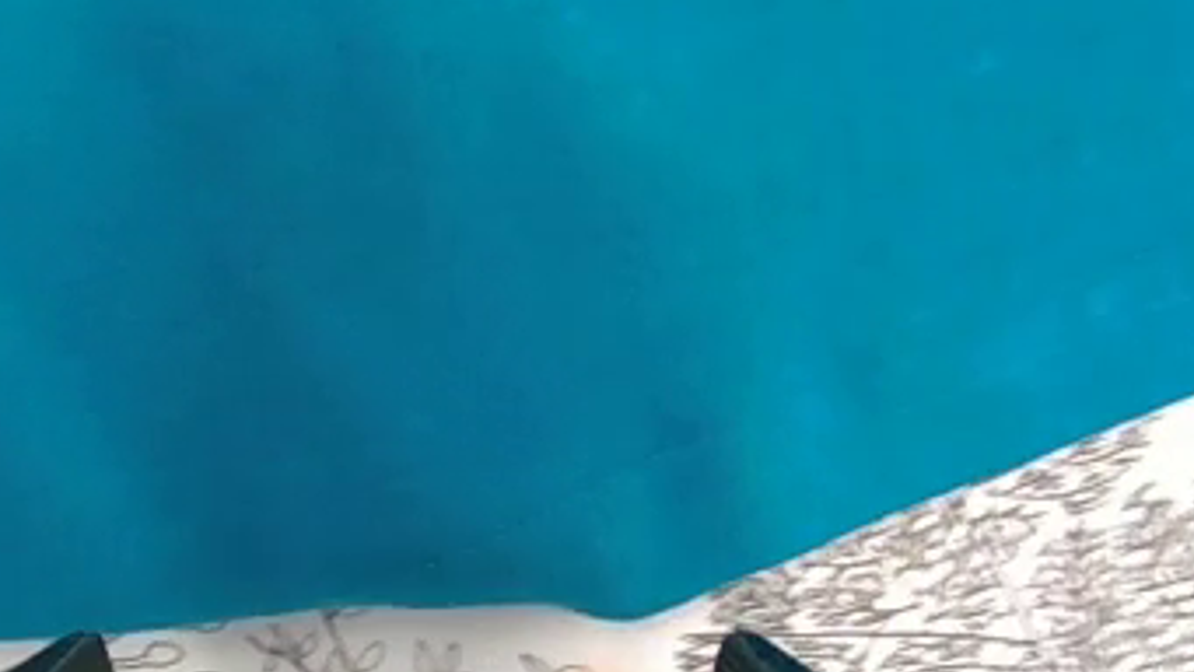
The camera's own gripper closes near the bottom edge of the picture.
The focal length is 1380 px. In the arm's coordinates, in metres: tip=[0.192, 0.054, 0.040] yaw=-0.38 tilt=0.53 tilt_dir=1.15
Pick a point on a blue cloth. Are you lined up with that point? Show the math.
Blue cloth: pixel (183, 120)
Where the gripper would land: (406, 553)
Offset right in the image: about -0.026 m
Offset up in the image: about 0.054 m
Image right, in the arm's axes = (cos(yaw), sin(yaw)) = (cos(-0.38), sin(-0.38)) = (0.929, -0.371)
Image up, in the arm's axes = (-sin(yaw), cos(yaw)) = (0.371, 0.929)
Move = offset right * image right + offset up * image up = -0.026 * (0.929, -0.371) + 0.054 * (0.371, 0.929) = (-0.004, 0.060) m
Target = tip + move = (0.192, 0.054) + (-0.004, 0.060) = (0.188, 0.114) m
Length of the move = sqrt((-0.004)^2 + 0.060^2) = 0.060 m
Lined up (within 0.02 m)? 0.060 >= 0.02, so no
